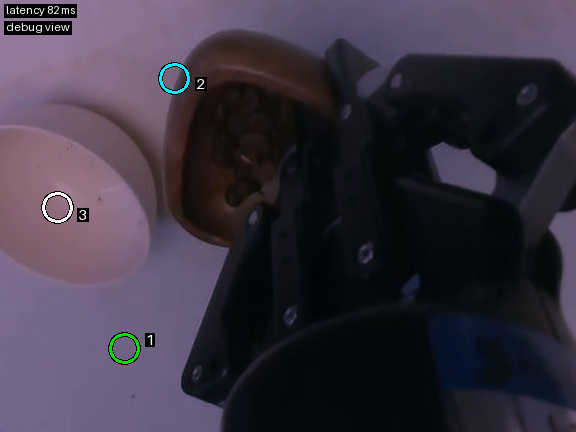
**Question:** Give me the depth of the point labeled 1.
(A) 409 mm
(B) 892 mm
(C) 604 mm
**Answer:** C

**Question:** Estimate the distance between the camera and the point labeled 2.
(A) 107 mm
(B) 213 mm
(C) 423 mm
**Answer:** C

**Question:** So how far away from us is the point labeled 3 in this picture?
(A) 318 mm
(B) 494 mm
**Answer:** B

